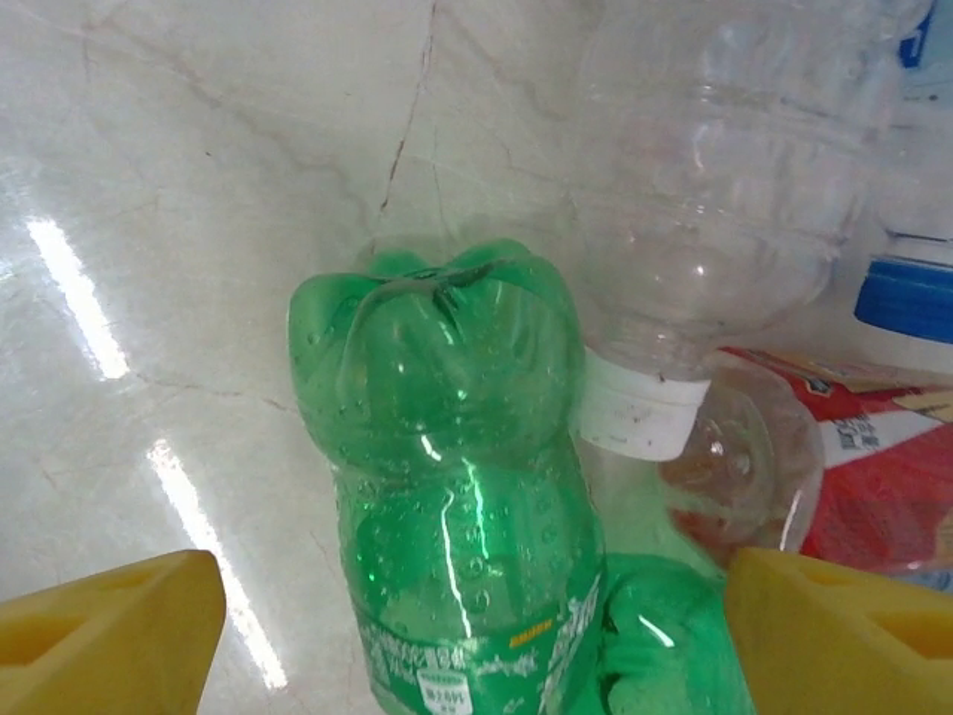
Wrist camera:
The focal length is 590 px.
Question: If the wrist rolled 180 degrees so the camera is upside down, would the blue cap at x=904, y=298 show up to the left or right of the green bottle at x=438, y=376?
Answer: Left.

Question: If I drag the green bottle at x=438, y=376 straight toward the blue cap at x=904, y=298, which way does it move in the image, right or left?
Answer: Right.

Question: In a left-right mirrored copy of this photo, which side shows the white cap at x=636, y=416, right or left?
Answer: Left.

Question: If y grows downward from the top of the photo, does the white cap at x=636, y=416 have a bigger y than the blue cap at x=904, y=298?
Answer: Yes.

